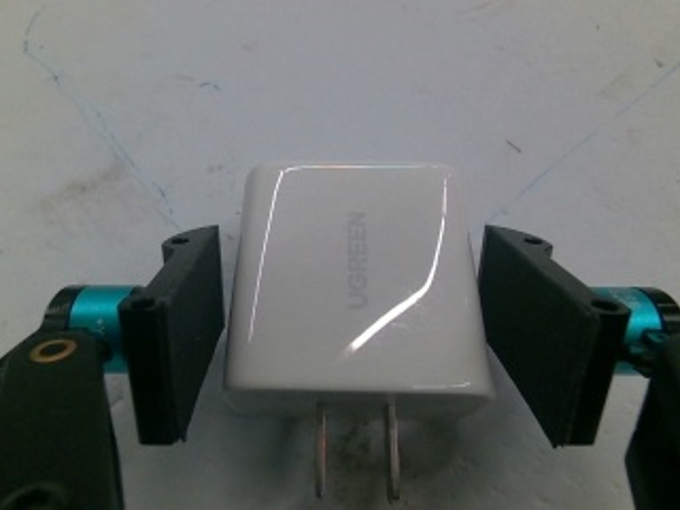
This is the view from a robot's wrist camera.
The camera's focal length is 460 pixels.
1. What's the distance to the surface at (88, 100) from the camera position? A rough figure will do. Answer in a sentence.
The surface at (88, 100) lies at roughly 14 centimetres from the camera.
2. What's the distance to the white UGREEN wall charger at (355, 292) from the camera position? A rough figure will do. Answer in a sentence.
The white UGREEN wall charger at (355, 292) lies at roughly 8 centimetres from the camera.
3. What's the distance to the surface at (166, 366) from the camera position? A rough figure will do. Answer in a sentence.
The surface at (166, 366) lies at roughly 7 centimetres from the camera.
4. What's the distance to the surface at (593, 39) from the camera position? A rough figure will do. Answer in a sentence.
The surface at (593, 39) lies at roughly 16 centimetres from the camera.
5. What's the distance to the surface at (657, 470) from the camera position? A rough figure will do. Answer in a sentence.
The surface at (657, 470) lies at roughly 6 centimetres from the camera.
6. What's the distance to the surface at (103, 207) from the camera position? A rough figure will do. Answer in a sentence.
The surface at (103, 207) lies at roughly 12 centimetres from the camera.
